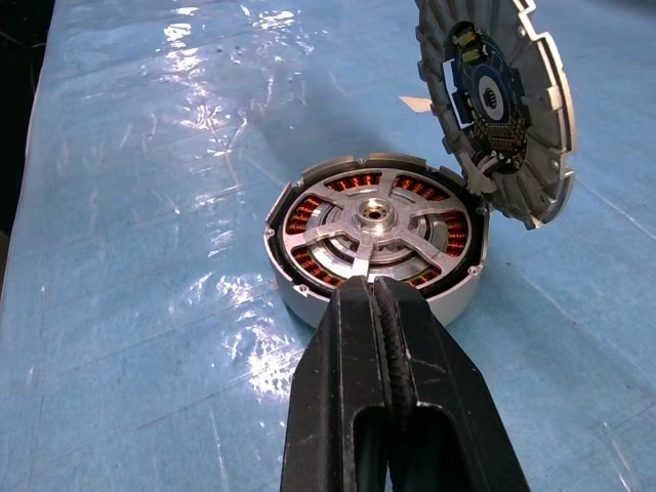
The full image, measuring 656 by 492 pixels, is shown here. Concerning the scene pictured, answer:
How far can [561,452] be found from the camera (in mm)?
141

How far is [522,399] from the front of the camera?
6.03 inches

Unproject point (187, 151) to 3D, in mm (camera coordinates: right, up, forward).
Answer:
(-97, 70, 288)

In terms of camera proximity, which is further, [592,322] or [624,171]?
[624,171]

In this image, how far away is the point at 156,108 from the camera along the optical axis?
0.338 metres

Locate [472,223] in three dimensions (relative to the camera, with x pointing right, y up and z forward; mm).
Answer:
(62, 11, 169)

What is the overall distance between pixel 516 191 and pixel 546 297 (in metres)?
0.065

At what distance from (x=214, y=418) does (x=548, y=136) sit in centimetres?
15.2

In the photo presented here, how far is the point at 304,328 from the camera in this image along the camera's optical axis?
18.4cm

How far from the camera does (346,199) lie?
18.5 cm

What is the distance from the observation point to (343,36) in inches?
16.53

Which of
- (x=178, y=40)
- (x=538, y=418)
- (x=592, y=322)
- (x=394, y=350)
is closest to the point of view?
(x=394, y=350)

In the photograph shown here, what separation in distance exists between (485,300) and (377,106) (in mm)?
186

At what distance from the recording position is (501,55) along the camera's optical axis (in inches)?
4.78

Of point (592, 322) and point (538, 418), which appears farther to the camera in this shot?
point (592, 322)

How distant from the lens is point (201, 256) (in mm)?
217

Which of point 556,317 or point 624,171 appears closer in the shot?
point 556,317

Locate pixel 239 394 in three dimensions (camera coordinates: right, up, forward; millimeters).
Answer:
(-34, -59, 164)

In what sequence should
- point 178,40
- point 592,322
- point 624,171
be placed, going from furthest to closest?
point 178,40 → point 624,171 → point 592,322

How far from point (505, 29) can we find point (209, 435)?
0.169m

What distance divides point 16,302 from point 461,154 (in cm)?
22.6

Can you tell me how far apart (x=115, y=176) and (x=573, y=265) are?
0.278 meters

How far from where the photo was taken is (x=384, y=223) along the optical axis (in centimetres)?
16.9
